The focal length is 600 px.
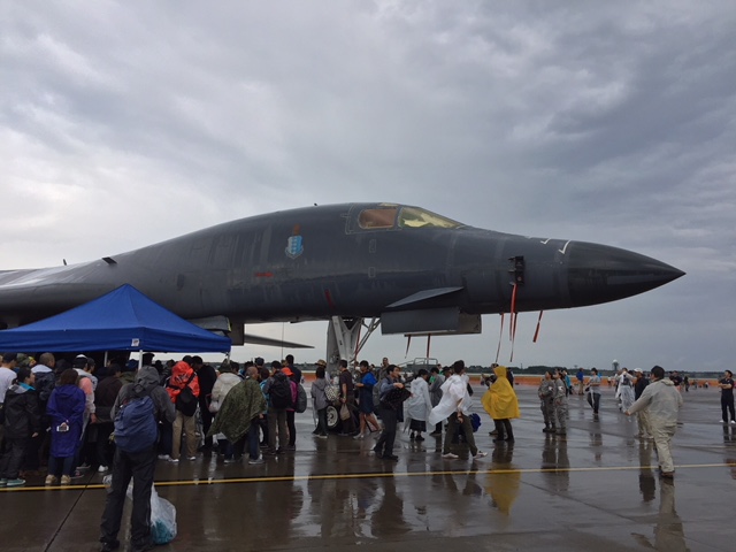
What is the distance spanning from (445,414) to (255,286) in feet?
17.5

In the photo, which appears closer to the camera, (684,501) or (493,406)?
(684,501)

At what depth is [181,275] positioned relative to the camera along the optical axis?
13.8m

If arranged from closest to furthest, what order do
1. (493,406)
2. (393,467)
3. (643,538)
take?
(643,538)
(393,467)
(493,406)

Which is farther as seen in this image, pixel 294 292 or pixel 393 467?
pixel 294 292

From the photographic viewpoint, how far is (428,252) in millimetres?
11352

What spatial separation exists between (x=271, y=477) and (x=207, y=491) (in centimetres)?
103

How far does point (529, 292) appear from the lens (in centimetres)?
1041

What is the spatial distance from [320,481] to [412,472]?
1361 mm

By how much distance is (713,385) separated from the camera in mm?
64438

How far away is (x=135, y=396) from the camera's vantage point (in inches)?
204

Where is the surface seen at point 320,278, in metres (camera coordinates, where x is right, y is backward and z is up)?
(-0.96, -12.11, -0.06)

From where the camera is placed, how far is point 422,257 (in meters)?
11.3

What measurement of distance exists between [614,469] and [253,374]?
531 centimetres

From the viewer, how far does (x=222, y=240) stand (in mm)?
13586

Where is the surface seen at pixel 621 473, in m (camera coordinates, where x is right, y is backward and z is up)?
(3.40, -8.04, -2.64)

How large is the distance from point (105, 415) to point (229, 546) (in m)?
4.17

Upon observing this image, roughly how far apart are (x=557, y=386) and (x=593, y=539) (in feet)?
28.3

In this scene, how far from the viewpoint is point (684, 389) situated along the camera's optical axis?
151ft

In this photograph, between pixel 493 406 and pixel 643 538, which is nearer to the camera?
pixel 643 538

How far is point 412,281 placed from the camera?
37.1ft

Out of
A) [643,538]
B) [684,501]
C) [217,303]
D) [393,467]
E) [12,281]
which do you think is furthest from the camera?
[12,281]

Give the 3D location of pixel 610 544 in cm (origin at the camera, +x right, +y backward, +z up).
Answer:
(191, -473, -212)
